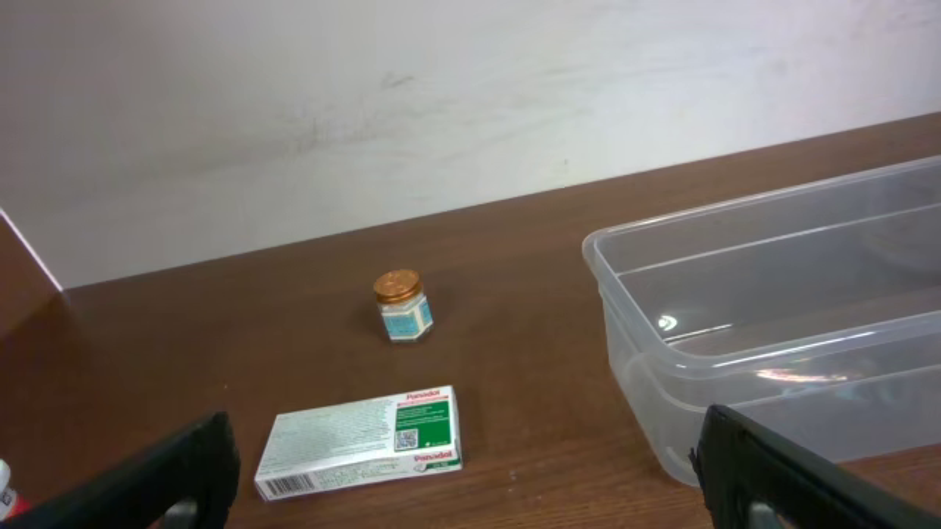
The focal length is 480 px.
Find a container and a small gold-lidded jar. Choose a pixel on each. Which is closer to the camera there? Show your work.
Container: pixel (769, 288), depth ≈ 32.1 cm
Small gold-lidded jar: pixel (400, 294), depth ≈ 38.7 cm
Depths: 32.1 < 38.7
Closer: container
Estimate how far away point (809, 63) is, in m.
0.570
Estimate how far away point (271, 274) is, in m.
0.574
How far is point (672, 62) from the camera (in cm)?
56.3
